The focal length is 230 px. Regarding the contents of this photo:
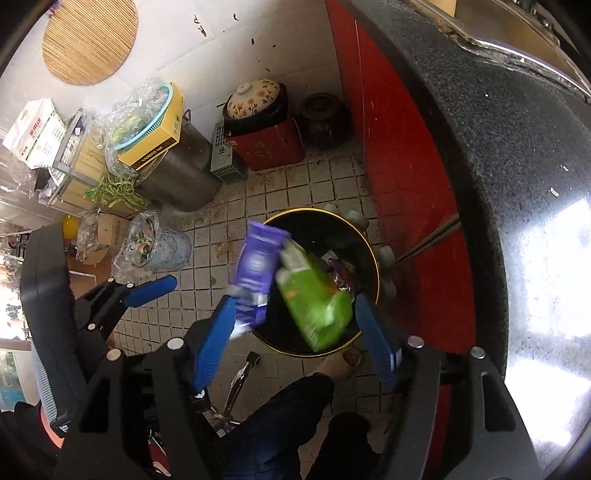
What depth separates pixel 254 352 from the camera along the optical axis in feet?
2.746

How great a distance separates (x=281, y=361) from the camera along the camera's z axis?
81.0 cm

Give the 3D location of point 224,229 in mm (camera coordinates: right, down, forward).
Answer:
(-333, -61, 1006)

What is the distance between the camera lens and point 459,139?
0.081 metres

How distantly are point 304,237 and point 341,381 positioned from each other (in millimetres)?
590

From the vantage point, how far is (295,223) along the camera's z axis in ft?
1.402

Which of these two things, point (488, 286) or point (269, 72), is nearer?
point (488, 286)

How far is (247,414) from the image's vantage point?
791 mm

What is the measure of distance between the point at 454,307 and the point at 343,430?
0.638m

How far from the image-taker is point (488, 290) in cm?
7.6

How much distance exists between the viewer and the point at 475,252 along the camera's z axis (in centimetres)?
8.8

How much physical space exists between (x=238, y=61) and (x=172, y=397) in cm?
97.1

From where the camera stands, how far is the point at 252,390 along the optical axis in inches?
31.89

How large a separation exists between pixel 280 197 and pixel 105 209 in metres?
0.965

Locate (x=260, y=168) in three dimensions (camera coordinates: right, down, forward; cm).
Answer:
(-16.7, -34.0, 99.7)

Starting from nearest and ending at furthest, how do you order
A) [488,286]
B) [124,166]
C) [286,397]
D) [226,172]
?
[488,286] → [286,397] → [124,166] → [226,172]

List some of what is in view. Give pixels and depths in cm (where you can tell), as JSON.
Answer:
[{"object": "purple packet", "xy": [255, 273]}, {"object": "bin", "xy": [375, 273], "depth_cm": 33.3}, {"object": "tiled floor", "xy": [296, 185], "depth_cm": 95.9}, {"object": "green packet", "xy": [314, 295]}]

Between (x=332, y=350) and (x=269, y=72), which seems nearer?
(x=332, y=350)
